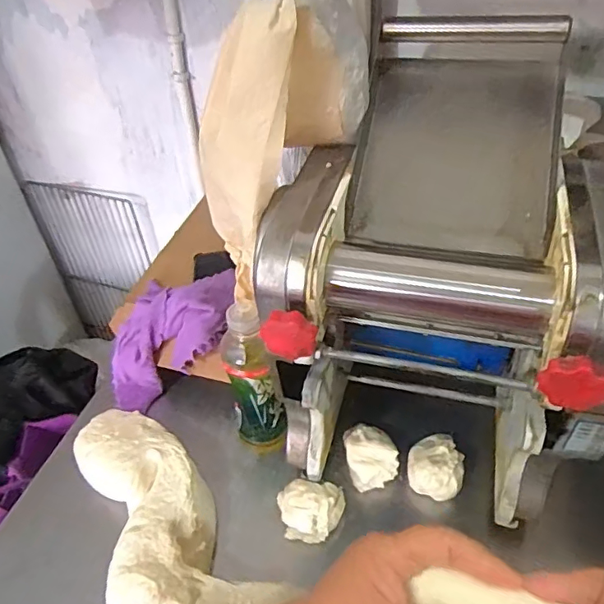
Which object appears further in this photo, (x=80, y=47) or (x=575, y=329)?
(x=80, y=47)

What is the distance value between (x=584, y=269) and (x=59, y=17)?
1.002 meters

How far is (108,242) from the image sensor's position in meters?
1.279

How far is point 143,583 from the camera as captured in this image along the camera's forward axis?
1.734 feet

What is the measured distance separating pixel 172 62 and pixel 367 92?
57.7cm

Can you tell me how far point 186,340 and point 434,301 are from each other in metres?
0.392

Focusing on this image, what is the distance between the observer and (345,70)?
0.493 m

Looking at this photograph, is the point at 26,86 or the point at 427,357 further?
the point at 26,86

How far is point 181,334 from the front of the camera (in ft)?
2.428

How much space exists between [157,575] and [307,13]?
54.8 cm

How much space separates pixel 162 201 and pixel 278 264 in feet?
2.656

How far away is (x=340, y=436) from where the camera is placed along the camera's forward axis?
0.681 m

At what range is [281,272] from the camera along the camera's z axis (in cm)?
42.7

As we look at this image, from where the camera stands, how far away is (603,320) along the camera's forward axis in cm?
36.6

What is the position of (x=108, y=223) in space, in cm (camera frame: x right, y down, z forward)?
(-45.7, -18.7, 124.3)

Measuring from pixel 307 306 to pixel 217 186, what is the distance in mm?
148

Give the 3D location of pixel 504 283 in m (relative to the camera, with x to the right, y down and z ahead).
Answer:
(0.179, -0.016, 0.467)

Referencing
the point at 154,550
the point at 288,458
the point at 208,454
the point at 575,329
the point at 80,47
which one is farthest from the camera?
the point at 80,47

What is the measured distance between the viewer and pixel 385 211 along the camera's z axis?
20.37 inches

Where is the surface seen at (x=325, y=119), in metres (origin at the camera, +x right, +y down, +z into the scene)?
(0.023, -0.180, 0.518)

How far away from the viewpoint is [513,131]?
524mm

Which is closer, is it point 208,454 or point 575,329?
point 575,329

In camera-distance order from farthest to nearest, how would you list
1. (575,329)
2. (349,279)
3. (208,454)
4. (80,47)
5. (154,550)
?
1. (80,47)
2. (208,454)
3. (154,550)
4. (349,279)
5. (575,329)
